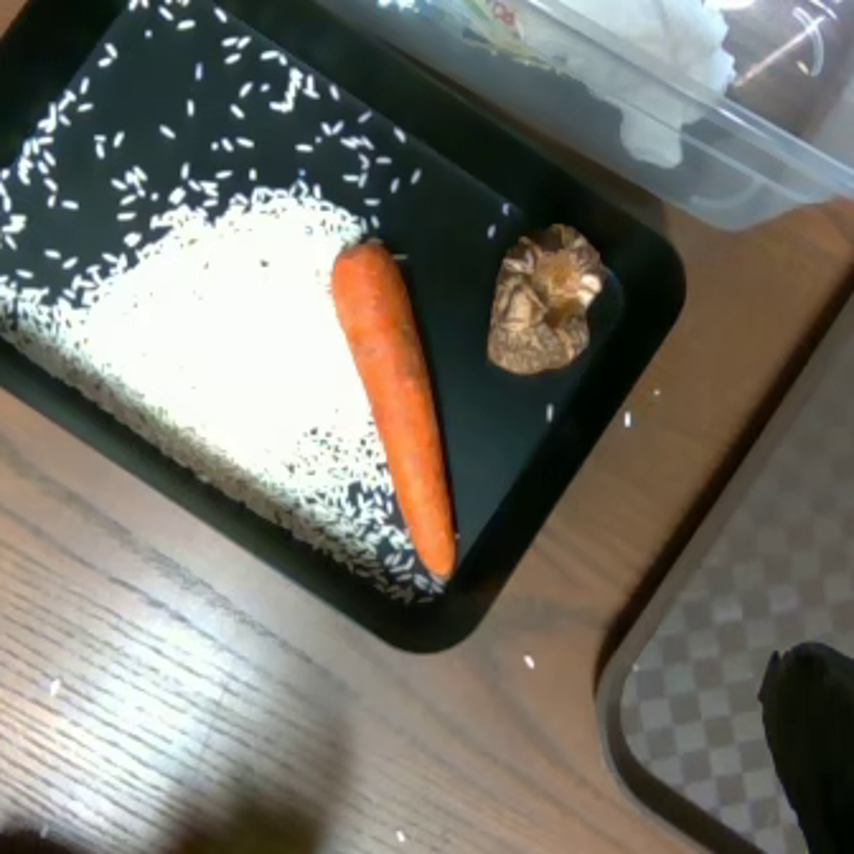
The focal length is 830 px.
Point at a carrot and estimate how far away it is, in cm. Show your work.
Location: (367, 283)
Edges: (355, 247), (452, 570)
Span in pixels = √((452 − 355)² + (570 − 247)²) = 337 px
Physical span ≈ 13.5 cm
Distance = focal length × physical span ÷ span in pixels = 830 × 13.5 ÷ 337 = 33.2 cm
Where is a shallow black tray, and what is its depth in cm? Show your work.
Location: (504, 438)
Edges: (139, 474), (412, 66)
Span in pixels = √((412 − 139)² + (474 − 66)²) = 491 px
Physical span ≈ 20.1 cm
Distance = focal length × physical span ÷ span in pixels = 830 × 20.1 ÷ 491 = 34.0 cm
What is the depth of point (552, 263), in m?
0.334
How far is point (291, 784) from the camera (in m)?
0.342
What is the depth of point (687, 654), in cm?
34.6
